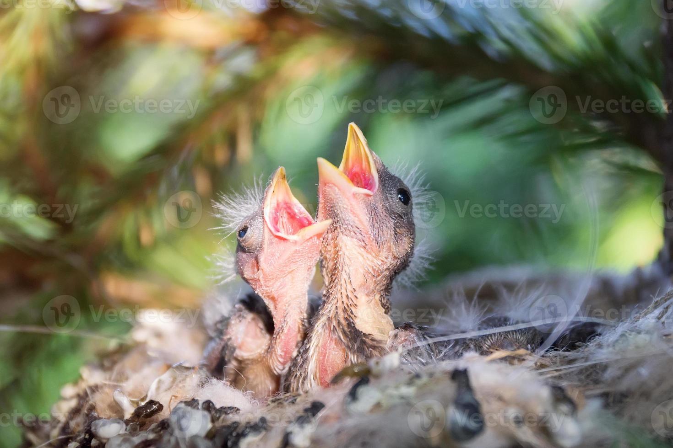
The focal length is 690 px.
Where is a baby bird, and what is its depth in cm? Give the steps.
Position in the image: (356, 262)
Endpoints: (326, 385), (360, 131)
Apparent span = √((360 - 326)² + (385 - 131)²) = 256 px
True span ≈ 3.9 cm
Distance = focal length · true span / apparent span = 690 · 3.9 / 256 = 10.5 cm
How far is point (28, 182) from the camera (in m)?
0.113
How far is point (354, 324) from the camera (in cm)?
10.3
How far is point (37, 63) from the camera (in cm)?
10.5
